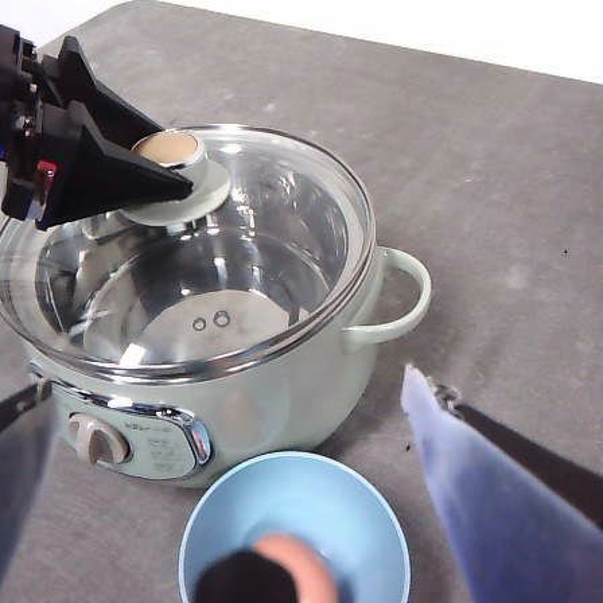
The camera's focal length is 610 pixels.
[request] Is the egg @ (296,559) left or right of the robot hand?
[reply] Right
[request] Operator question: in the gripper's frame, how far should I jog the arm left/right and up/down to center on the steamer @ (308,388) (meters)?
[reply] Right by 0.041 meters; down by 0.110 meters
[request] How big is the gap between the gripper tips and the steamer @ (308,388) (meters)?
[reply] 0.216 meters
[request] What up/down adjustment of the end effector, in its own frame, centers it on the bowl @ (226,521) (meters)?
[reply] Down by 0.193 meters
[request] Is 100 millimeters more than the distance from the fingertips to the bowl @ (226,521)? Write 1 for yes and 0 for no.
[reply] 0
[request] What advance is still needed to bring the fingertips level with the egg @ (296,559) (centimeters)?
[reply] 13.9 centimeters
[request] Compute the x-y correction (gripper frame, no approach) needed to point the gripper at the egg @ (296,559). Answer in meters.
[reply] Right by 0.033 meters; down by 0.191 meters
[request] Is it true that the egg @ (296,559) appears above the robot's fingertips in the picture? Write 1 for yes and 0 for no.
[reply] 0
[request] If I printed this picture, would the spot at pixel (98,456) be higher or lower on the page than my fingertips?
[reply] Lower
